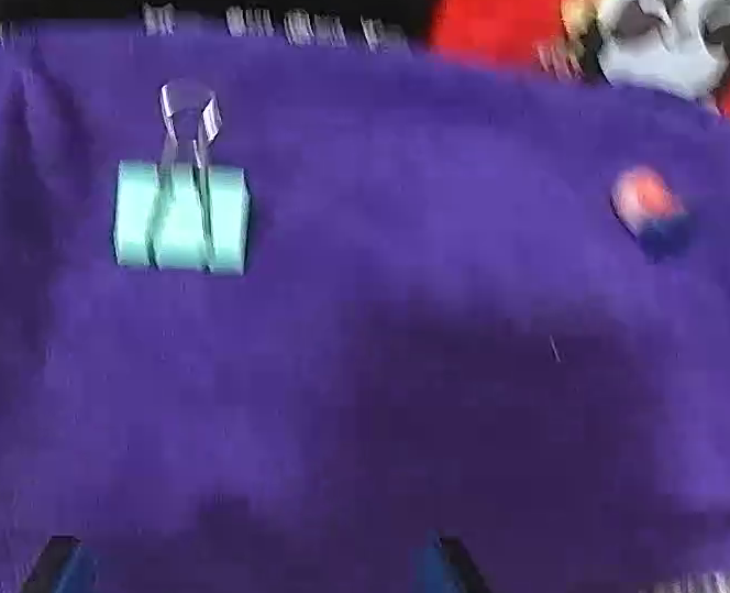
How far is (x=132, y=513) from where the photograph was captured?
157 mm

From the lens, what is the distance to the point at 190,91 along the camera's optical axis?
243 mm

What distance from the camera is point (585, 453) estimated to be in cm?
20.8

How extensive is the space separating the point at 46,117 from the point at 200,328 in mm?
95

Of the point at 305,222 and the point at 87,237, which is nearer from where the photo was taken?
the point at 87,237

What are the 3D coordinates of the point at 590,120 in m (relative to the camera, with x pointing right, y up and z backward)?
(0.105, 0.081, -0.291)

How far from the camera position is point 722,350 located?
0.259 metres

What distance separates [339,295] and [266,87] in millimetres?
92

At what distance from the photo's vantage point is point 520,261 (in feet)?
0.833

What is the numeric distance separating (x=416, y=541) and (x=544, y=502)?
1.77 inches

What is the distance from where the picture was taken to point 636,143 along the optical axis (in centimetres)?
29.9

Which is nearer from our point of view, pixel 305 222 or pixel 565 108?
pixel 305 222

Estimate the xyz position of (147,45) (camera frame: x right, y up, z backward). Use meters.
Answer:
(-0.078, 0.096, -0.233)

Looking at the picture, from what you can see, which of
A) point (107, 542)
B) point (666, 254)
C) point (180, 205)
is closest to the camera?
point (107, 542)

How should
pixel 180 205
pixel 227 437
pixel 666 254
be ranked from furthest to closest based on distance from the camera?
pixel 666 254 > pixel 180 205 > pixel 227 437

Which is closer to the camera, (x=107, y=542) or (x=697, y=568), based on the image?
(x=107, y=542)

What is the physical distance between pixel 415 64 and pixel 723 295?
0.559ft

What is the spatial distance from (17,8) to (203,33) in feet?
0.284

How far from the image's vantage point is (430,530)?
17.9 centimetres

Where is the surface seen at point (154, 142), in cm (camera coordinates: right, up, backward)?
(-7.6, 5.9, -23.8)

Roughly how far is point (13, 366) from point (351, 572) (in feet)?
0.348

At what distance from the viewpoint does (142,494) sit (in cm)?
16.1

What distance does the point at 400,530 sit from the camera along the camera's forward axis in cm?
17.6
